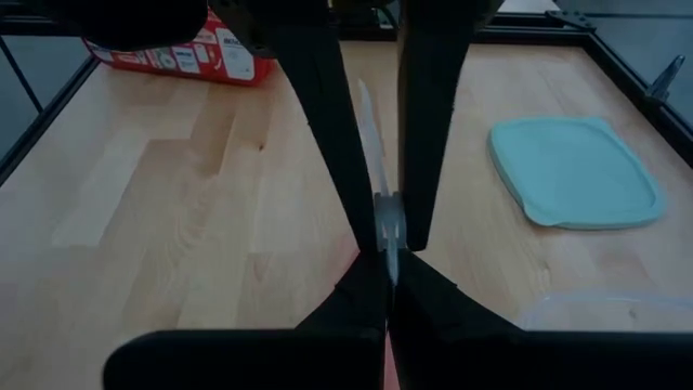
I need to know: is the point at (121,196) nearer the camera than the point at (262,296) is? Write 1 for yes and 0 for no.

0

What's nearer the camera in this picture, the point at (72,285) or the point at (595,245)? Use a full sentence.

Of the point at (72,285) and the point at (595,245), nearest the camera position is the point at (72,285).

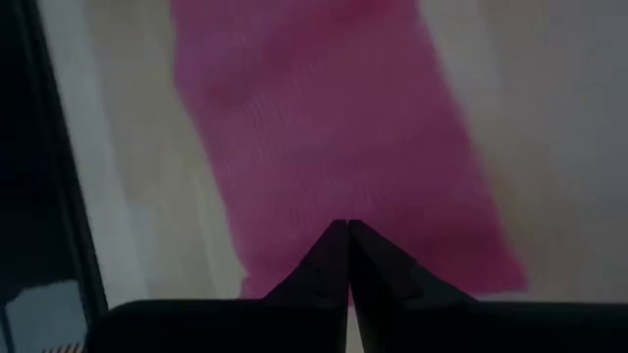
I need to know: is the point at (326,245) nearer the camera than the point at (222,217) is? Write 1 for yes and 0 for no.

1

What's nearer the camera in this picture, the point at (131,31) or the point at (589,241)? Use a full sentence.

Of the point at (131,31) and the point at (589,241), nearest the camera position is the point at (589,241).

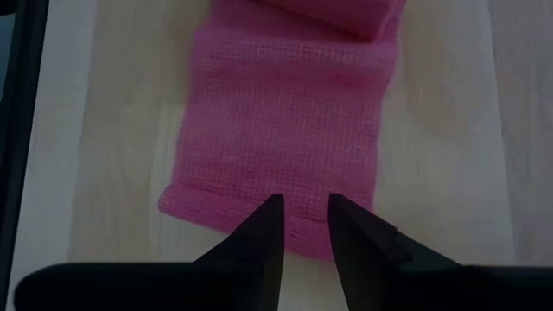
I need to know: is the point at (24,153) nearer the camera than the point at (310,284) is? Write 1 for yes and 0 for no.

0

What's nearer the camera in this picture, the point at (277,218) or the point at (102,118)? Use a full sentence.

Of the point at (277,218) and the point at (102,118), nearest the camera position is the point at (277,218).

